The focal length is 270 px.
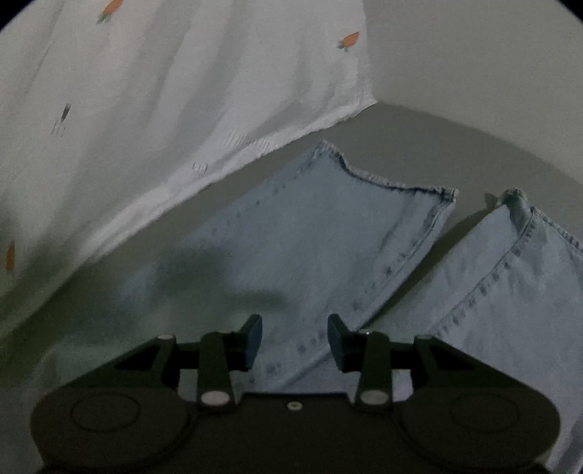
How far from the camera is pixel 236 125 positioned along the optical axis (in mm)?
486

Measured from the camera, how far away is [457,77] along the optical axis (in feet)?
1.43

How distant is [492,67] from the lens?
350 millimetres

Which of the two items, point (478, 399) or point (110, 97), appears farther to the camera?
point (110, 97)

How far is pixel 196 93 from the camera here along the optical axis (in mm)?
416

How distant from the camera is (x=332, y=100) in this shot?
546 millimetres

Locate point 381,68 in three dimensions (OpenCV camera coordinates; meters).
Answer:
(0.219, -0.480, 0.561)

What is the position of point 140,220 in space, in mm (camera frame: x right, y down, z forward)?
(-322, -69, 489)

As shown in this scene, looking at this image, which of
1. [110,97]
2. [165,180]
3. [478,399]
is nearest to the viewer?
[478,399]

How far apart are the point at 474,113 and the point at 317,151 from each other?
394 mm

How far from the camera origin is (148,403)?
48 millimetres

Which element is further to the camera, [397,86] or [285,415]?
[397,86]

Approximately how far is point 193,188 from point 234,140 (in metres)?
0.13

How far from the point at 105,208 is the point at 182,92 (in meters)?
0.27

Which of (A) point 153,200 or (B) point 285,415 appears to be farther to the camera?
(A) point 153,200

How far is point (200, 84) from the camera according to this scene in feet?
1.33

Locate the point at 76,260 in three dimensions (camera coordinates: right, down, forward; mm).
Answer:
(-456, 14, 425)

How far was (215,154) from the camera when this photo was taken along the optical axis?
1.643 feet

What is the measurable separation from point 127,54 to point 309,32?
0.36m

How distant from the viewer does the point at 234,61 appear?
1.330ft

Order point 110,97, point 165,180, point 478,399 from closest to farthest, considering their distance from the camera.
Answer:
point 478,399
point 110,97
point 165,180

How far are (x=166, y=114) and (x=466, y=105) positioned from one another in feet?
2.10

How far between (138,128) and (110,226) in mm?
205
